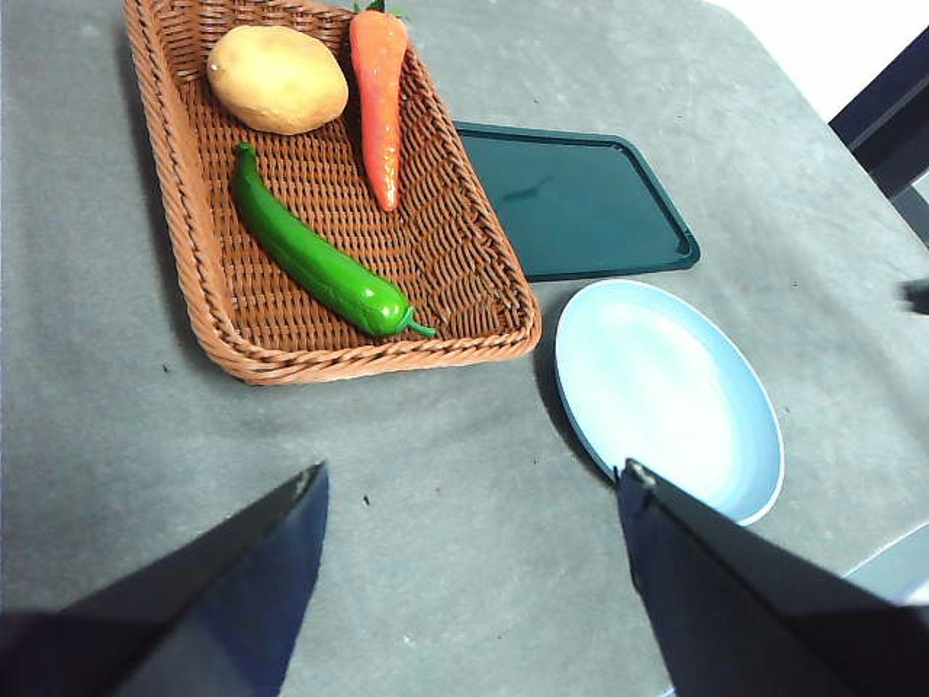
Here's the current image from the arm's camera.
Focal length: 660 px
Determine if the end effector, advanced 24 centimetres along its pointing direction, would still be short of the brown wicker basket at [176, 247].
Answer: No
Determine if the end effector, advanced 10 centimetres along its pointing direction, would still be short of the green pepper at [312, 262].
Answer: Yes
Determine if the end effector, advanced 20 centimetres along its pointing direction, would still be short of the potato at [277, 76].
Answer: Yes
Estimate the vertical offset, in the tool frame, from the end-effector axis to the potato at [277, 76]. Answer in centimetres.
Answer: 8.6 up
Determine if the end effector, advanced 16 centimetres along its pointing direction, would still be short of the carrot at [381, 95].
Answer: Yes
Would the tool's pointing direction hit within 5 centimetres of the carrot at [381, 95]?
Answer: No
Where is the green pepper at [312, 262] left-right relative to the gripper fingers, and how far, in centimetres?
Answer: 9.0 to the left
